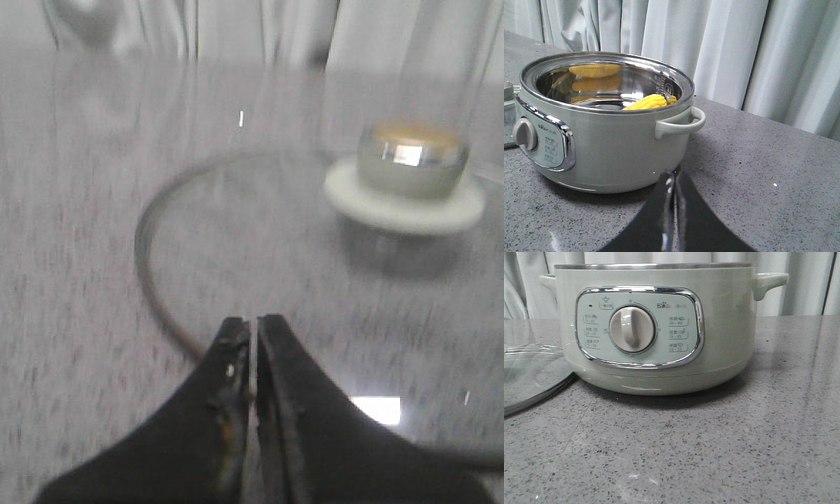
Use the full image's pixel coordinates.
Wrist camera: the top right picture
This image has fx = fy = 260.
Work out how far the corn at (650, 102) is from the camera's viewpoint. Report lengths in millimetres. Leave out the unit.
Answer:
413
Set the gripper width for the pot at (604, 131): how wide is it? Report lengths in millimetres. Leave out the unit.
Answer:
225
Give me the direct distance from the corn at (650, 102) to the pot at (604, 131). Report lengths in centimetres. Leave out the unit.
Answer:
14.0
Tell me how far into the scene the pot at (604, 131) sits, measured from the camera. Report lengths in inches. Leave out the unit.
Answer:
11.2
